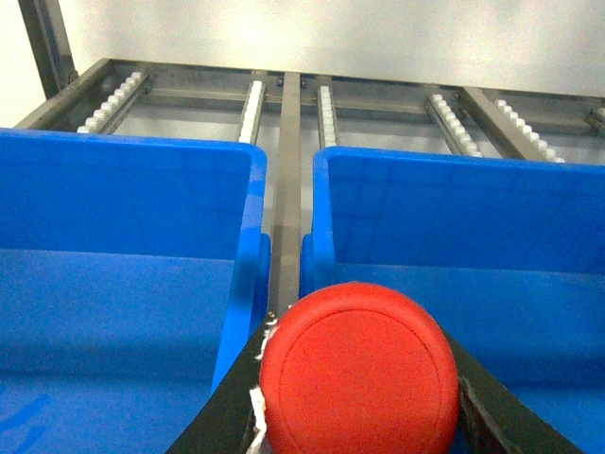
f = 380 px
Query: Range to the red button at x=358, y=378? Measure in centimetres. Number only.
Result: 6.7
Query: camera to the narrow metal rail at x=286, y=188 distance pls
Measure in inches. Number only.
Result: 22.6
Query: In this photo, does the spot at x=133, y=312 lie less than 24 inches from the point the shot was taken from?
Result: yes
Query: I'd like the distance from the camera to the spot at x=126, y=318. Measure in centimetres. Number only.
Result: 40.6
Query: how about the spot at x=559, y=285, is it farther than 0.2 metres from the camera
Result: yes
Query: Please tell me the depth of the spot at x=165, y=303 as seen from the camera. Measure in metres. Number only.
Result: 0.420
